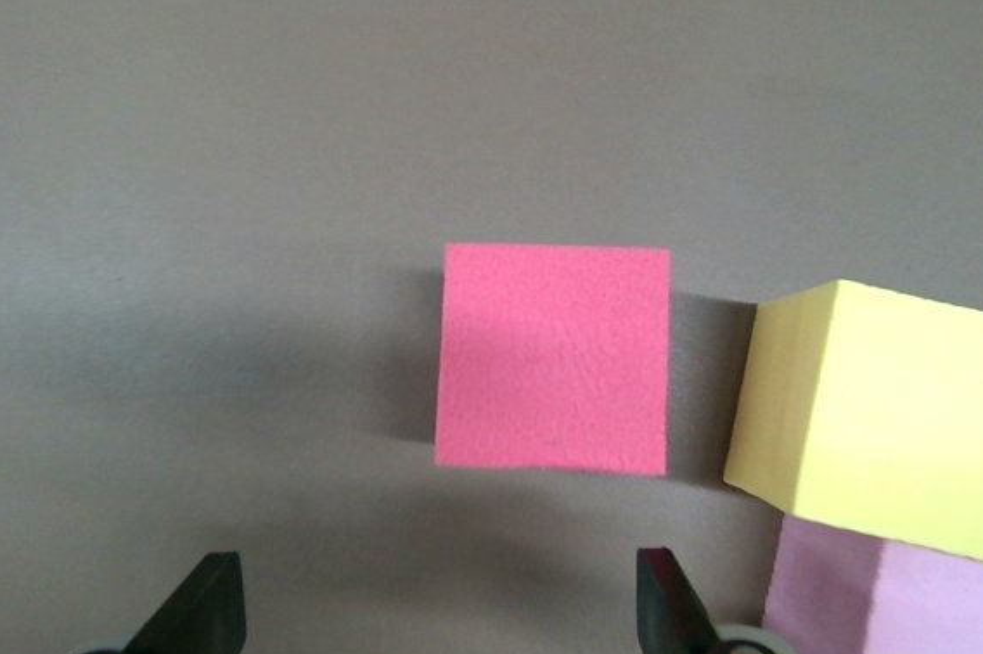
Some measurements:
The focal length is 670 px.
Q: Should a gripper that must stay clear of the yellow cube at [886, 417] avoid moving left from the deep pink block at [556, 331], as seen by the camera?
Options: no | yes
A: no
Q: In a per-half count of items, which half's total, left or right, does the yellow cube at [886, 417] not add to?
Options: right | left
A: left
